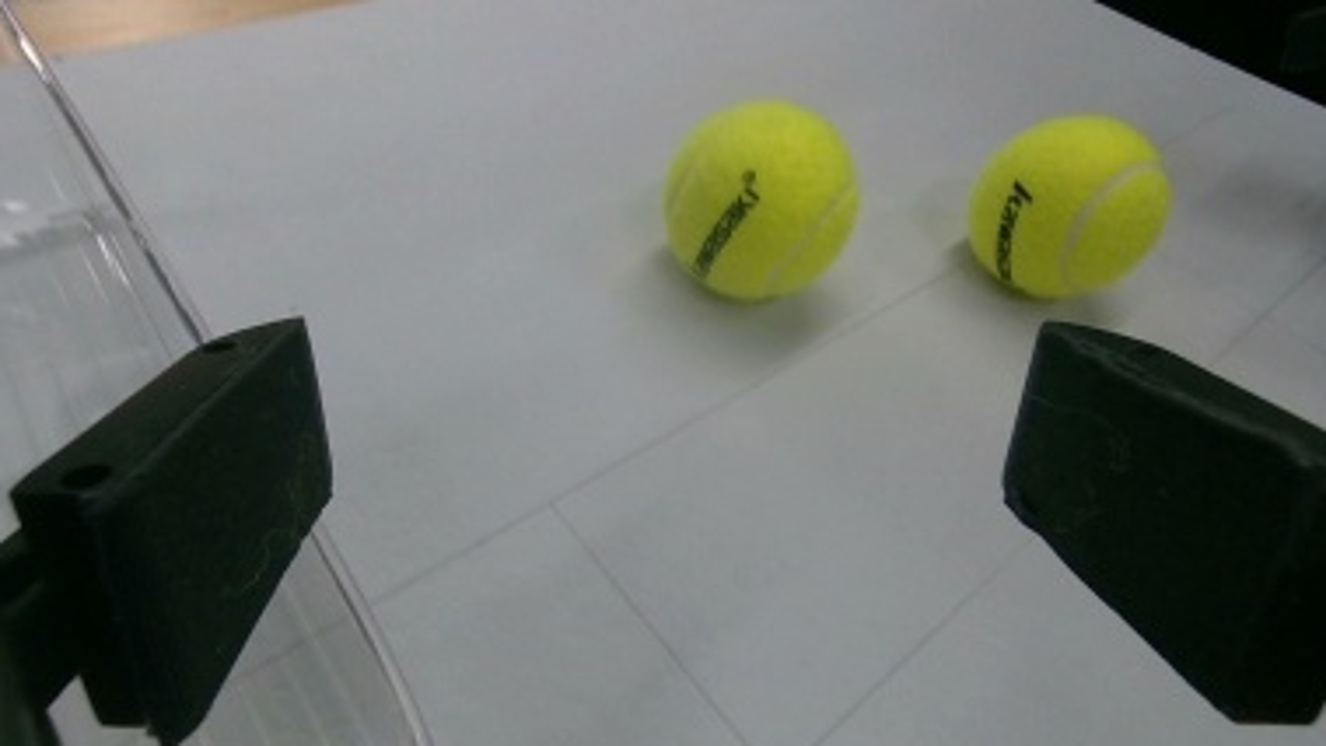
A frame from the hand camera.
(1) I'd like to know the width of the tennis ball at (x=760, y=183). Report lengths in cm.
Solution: 6.1 cm
